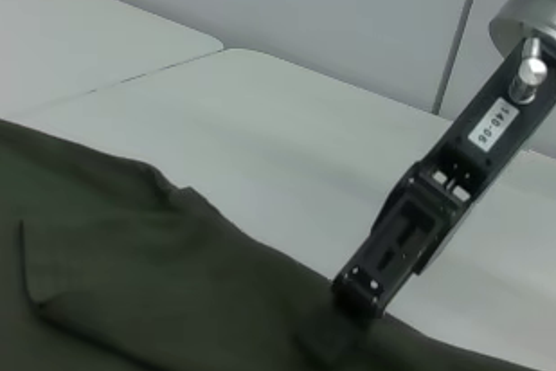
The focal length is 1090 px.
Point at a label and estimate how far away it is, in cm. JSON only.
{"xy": [486, 132], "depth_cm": 42.8}
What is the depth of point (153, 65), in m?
0.83
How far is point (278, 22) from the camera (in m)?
0.92
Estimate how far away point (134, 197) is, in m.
0.58
